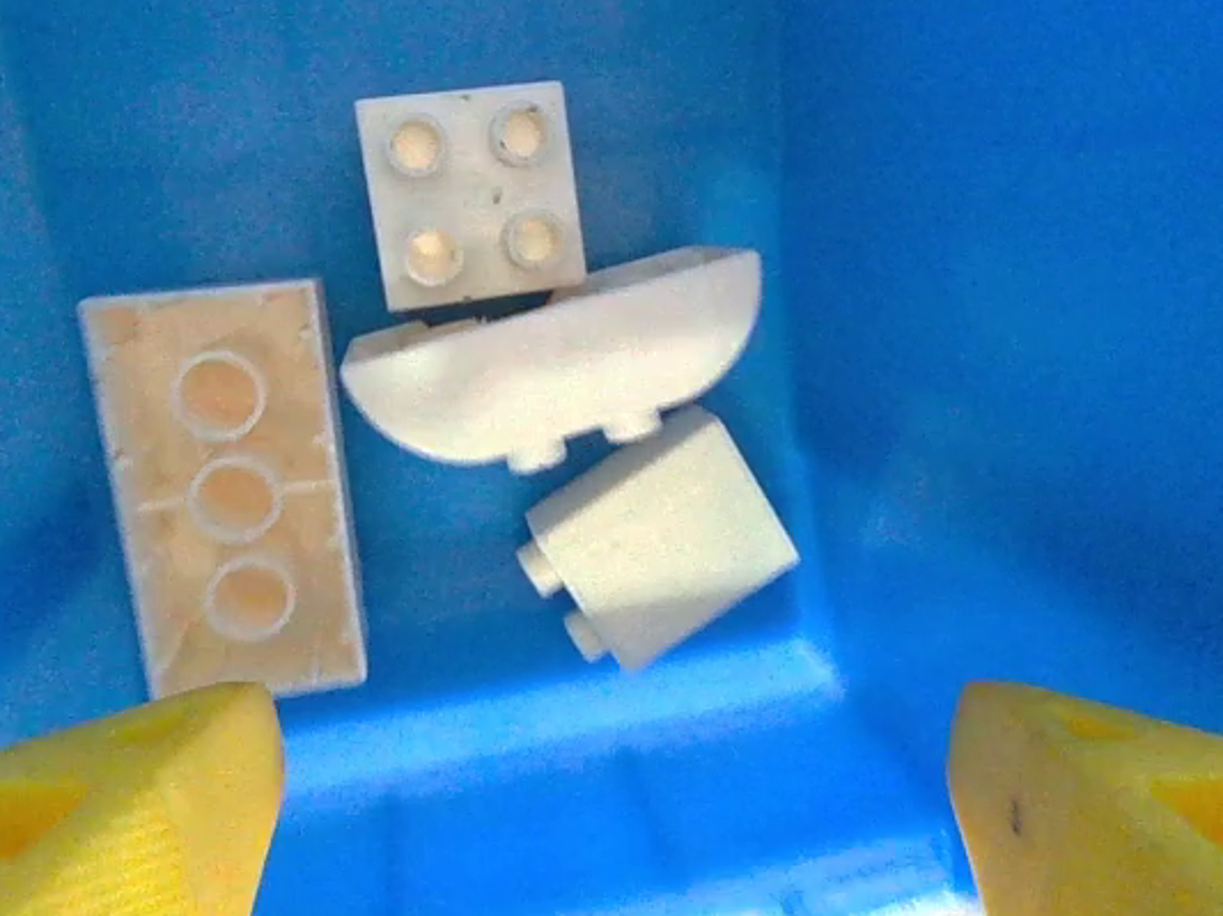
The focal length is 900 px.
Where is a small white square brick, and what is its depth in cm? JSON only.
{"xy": [469, 168], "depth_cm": 13.6}
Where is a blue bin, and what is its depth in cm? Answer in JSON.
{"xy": [1015, 95], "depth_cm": 10.5}
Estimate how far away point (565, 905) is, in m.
0.125
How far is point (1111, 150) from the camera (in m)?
0.092
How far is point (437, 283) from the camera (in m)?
0.136
